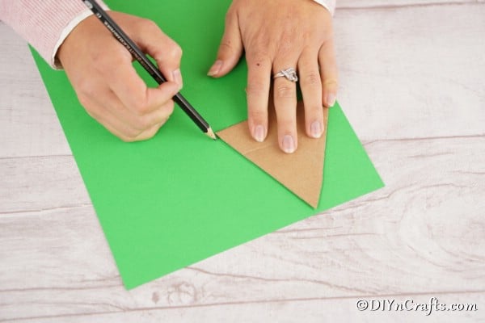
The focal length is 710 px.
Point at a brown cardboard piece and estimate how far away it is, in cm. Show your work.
Pixel: (281, 162)
Endpoints: (229, 127), (322, 176)
Size in the image = sqrt((322 - 229)^2 + (176 - 127)^2) = 105 px
Real size ≈ 8.3 cm
Depth = focal length * real size / size in the image = 710 * 8.3 / 105 = 56.1 cm
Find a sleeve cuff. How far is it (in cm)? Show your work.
Pixel: (66, 33)
Endpoints: (49, 62), (102, 5)
Size in the image = sqrt((102 - 49)^2 + (62 - 5)^2) = 78 px
Real size ≈ 5.9 cm
Depth = focal length * real size / size in the image = 710 * 5.9 / 78 = 53.7 cm
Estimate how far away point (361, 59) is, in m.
0.61
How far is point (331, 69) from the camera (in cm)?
59.1
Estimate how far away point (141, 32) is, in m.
0.52
